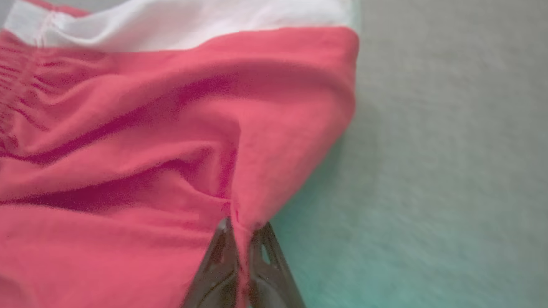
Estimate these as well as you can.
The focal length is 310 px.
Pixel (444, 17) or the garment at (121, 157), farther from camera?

pixel (444, 17)

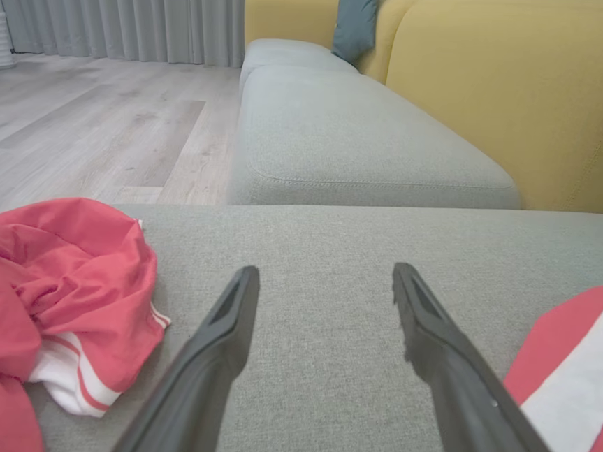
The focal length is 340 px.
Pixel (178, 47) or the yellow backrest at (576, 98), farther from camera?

pixel (178, 47)

